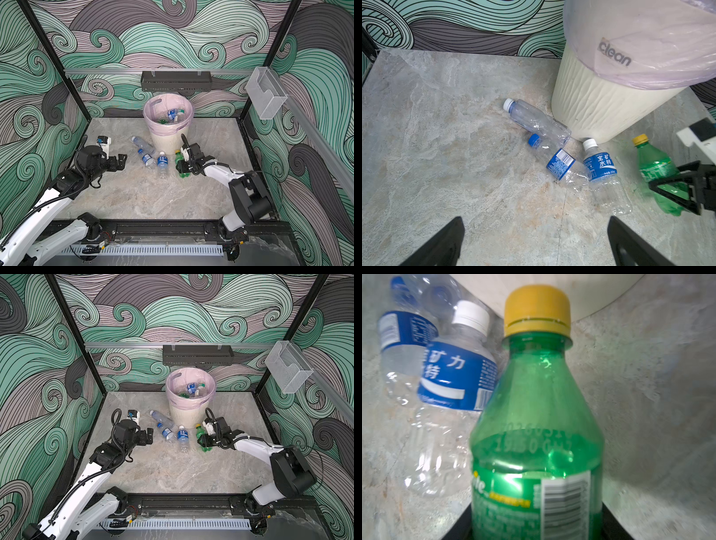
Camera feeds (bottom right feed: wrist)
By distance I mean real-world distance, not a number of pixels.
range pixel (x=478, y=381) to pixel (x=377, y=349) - 27 centimetres
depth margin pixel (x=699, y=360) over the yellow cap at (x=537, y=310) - 6 centimetres
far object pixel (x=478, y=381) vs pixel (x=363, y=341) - pixel (x=363, y=341)
